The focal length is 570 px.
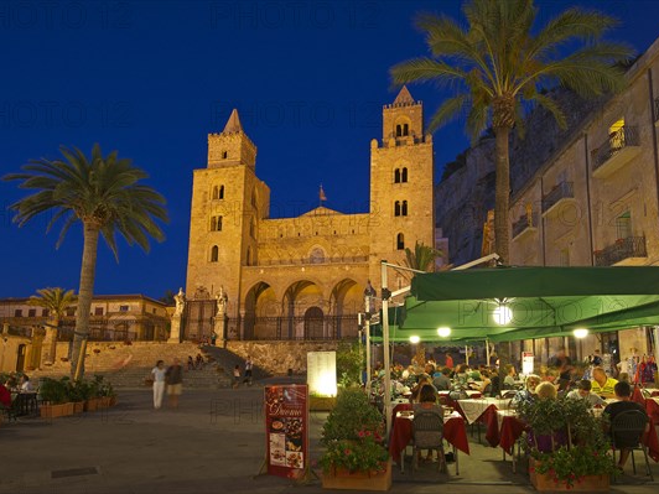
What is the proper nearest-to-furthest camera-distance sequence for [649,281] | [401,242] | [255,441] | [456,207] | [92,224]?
[649,281] → [255,441] → [92,224] → [401,242] → [456,207]

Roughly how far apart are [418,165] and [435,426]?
4253 cm

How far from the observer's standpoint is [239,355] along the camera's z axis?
37.0 metres

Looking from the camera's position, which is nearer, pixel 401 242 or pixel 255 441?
pixel 255 441

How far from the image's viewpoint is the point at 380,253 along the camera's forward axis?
46732 millimetres

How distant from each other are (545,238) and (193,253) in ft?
108

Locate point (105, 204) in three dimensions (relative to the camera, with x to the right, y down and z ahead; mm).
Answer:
(-8181, -1541, 20989)

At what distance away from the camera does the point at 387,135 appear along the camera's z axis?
50416 millimetres

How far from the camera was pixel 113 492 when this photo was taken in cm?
642

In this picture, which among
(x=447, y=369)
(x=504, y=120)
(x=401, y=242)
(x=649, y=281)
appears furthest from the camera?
(x=401, y=242)

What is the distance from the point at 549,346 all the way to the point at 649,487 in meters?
21.6

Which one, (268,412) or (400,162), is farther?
(400,162)

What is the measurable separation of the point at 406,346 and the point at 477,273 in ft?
110

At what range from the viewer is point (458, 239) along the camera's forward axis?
73552 millimetres

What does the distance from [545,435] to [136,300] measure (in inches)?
2021

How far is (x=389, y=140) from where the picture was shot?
164ft

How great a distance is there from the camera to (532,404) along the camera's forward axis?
22.5 feet

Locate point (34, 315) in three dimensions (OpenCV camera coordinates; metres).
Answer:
(-27.80, 6.41, 54.00)

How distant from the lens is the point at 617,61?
1423cm

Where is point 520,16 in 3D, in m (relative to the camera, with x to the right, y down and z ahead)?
(4.38, -5.27, 13.07)

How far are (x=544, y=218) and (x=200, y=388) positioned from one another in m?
18.3

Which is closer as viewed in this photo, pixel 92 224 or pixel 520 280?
pixel 520 280

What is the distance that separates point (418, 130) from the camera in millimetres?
49810
